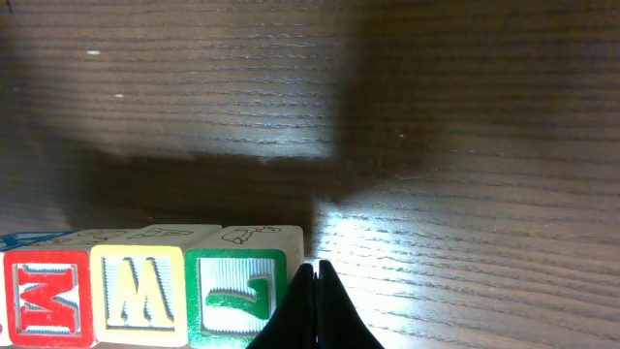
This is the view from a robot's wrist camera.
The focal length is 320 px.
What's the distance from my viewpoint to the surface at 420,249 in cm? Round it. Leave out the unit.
11
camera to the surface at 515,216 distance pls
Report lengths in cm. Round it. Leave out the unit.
10
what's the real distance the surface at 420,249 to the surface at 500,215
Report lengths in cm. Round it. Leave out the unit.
3
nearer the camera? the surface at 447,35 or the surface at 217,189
surface at 447,35
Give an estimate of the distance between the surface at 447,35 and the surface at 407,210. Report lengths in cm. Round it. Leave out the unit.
6
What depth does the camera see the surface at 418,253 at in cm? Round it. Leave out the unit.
11
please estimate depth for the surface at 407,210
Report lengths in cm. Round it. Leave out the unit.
11
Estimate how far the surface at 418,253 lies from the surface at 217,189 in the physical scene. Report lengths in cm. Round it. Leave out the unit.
8
